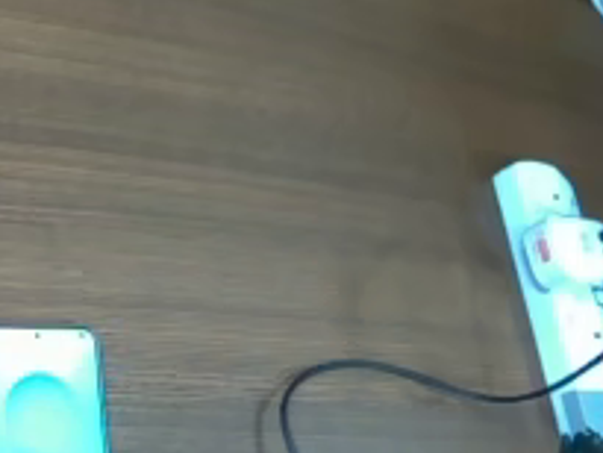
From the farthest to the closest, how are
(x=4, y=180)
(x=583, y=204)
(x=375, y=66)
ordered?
1. (x=583, y=204)
2. (x=375, y=66)
3. (x=4, y=180)

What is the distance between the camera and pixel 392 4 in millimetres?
800

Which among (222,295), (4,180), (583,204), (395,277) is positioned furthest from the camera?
(583,204)

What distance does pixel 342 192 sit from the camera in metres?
0.685

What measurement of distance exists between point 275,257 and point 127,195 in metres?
0.106

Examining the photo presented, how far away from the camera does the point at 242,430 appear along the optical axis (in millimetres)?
567

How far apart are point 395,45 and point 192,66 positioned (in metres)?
0.197

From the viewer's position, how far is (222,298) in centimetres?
59.6

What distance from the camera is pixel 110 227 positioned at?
22.49 inches

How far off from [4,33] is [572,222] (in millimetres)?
411

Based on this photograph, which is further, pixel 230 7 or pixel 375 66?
pixel 375 66

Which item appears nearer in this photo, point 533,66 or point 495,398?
point 495,398

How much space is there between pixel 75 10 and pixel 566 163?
1.416 feet

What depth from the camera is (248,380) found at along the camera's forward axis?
22.95 inches

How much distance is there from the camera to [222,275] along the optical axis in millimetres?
602

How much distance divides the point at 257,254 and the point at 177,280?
6.3cm

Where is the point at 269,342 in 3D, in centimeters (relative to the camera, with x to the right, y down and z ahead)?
(-2.2, 7.1, 60.3)

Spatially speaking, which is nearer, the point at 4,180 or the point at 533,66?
the point at 4,180

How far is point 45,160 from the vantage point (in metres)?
0.565

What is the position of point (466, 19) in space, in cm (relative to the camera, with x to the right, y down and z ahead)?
(13.9, -18.0, 84.5)

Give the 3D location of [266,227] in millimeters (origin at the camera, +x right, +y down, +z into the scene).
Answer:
(-25, 0, 636)

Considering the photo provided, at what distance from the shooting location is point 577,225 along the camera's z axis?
70.8cm

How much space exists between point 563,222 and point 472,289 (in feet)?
0.256
